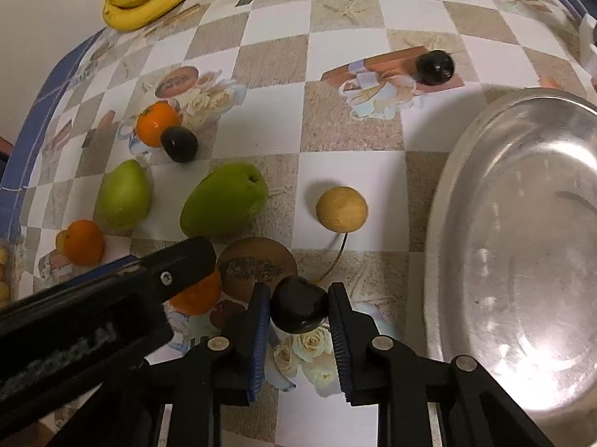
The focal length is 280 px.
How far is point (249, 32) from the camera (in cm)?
22.7
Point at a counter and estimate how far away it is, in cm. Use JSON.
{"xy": [342, 124], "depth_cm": 17.4}
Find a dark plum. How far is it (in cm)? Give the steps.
Position in the image: (299, 303)
Endpoints: (284, 332), (311, 283)
Apparent size = sqrt((311 - 284)^2 + (332 - 283)^2) = 56 px
Real size: about 2.6 cm
Depth = focal length * real size / apparent size = 280 * 2.6 / 56 = 13.0 cm
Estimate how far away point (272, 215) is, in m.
0.170
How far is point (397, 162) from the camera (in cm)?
15.9
